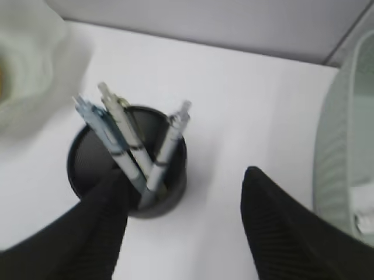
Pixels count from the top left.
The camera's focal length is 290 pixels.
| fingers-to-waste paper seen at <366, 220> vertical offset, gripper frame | down 11.5 cm |
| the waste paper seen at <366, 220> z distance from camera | 26.9 cm |
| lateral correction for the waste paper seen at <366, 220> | right |
